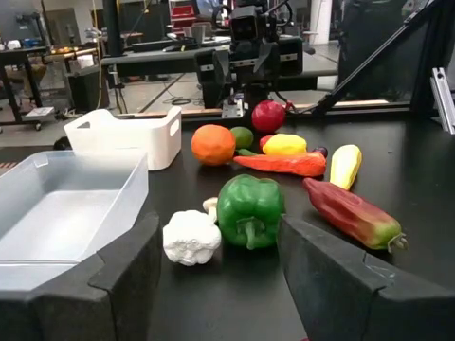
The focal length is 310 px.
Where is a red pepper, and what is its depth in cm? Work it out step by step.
Position in the image: (359, 219)
Edge pixels: (303, 184), (405, 247)
Size in pixels = sqrt((405 - 303)**2 + (247 - 184)**2) = 120 px
Real size ~ 13.2 cm
Depth = focal length * real size / size in pixels = 310 * 13.2 / 120 = 34.1 cm
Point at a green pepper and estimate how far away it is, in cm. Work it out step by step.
Position in the image: (250, 211)
Edge pixels: (244, 245), (256, 178)
Size in pixels = sqrt((256 - 244)**2 + (245 - 178)**2) = 68 px
Real size ~ 7.2 cm
Depth = focal length * real size / size in pixels = 310 * 7.2 / 68 = 32.8 cm
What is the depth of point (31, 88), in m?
4.730
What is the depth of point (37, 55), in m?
4.260
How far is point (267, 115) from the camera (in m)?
0.628
